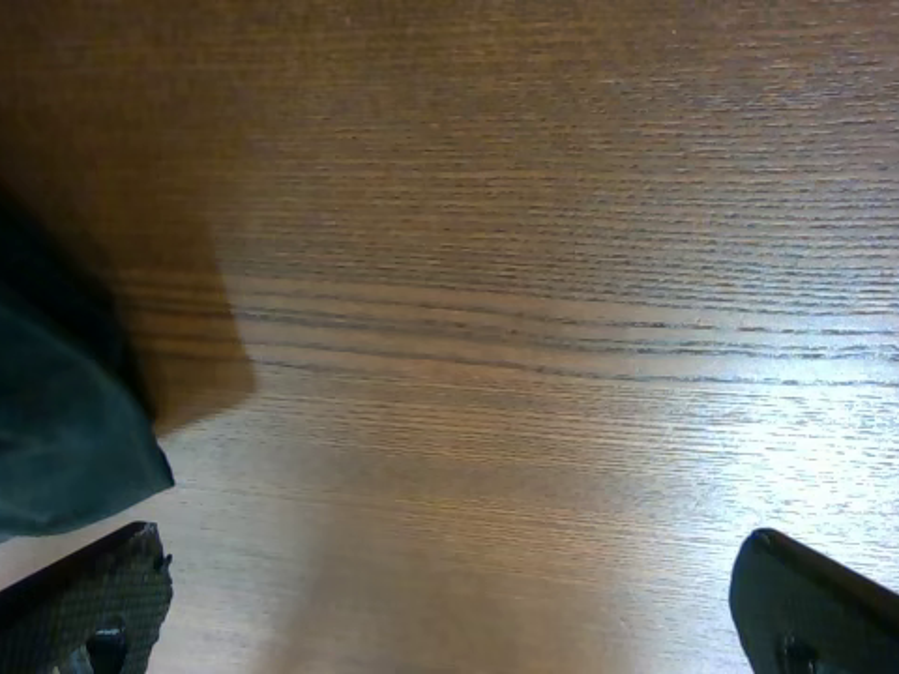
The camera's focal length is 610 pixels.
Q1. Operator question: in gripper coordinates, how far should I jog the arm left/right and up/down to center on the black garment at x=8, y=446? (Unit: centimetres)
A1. Left by 15.5 cm / down by 5.2 cm

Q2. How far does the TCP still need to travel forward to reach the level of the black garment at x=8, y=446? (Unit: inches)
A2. Roughly 4.0 in

